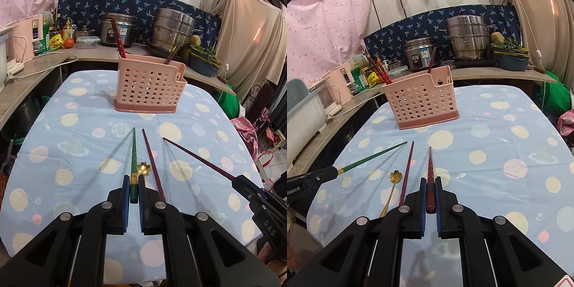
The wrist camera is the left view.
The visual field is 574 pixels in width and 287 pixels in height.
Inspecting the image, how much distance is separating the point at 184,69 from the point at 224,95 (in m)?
0.785

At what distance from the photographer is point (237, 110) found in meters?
0.967

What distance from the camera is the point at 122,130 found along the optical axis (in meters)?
0.314

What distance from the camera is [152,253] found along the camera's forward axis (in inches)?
6.40

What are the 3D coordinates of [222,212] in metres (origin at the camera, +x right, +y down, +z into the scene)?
(0.172, 0.147, 0.229)

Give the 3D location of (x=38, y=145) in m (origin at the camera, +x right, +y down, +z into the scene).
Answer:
(-0.228, 0.004, 0.233)

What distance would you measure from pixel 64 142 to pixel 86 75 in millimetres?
365

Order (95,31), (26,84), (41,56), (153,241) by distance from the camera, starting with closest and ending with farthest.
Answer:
(153,241)
(26,84)
(41,56)
(95,31)

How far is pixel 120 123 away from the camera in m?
0.327

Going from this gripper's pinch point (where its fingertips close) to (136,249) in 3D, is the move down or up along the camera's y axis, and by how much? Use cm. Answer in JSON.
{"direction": "down", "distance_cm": 13.0}

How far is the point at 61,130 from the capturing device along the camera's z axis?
0.899ft

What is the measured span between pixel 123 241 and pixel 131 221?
0.037 m

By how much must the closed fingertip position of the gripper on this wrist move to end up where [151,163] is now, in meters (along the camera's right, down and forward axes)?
(0.026, 0.005, 0.144)

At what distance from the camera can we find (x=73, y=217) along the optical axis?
0.191ft

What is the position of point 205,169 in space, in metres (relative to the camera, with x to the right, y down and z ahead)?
(0.147, 0.061, 0.293)

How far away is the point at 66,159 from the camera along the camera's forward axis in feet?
0.765

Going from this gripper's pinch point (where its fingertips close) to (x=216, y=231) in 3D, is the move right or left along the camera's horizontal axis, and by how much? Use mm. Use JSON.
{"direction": "right", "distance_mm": 46}

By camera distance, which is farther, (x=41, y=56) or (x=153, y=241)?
(x=41, y=56)

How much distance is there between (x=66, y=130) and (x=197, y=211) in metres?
0.331

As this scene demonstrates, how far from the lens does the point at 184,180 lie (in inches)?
10.39

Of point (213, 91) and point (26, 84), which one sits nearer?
point (26, 84)

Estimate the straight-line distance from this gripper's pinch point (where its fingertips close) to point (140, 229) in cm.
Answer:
11.8

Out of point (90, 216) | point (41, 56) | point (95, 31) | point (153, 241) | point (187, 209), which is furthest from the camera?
point (95, 31)

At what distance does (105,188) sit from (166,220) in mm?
181

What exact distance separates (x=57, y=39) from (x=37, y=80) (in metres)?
0.658

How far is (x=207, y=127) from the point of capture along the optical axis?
0.401 metres

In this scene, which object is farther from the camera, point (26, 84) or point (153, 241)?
point (26, 84)
